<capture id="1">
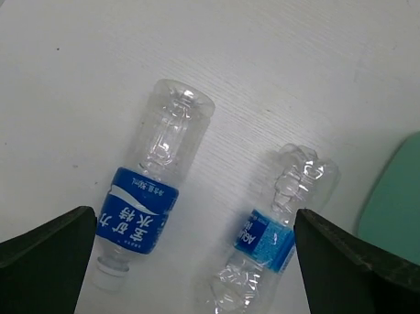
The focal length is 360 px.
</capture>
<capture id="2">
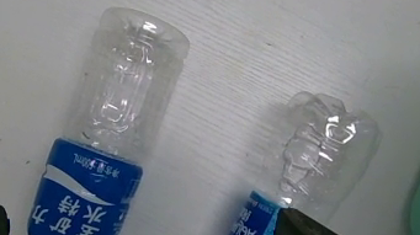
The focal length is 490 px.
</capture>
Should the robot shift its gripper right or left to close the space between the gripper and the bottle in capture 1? left
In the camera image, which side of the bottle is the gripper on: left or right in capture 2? right
